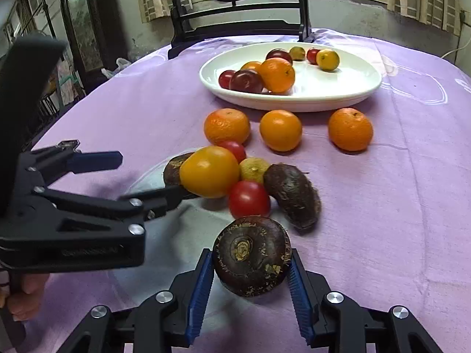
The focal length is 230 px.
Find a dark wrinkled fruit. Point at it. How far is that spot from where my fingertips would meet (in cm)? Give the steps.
Where the fingertips would meet: at (252, 260), depth ≈ 12.9 cm
Dark wrinkled fruit: at (252, 251), depth ≈ 10.4 cm
Ahead = object depth - fingertip depth = 10.4 - 12.9 = -2.5 cm
Right of the fingertips ≈ 0.0 cm
Down from the fingertips ≈ -1.1 cm
Distance = sqrt(ahead^2 + right^2 + down^2) = sqrt((-2.5)^2 + 0.0^2 + (-1.1)^2) = 2.7 cm
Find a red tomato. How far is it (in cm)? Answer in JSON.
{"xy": [248, 197], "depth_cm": 14.3}
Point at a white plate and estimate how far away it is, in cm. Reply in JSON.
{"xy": [317, 89], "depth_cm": 26.3}
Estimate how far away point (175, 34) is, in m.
0.474
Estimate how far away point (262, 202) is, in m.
0.144
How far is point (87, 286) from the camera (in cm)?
13.8
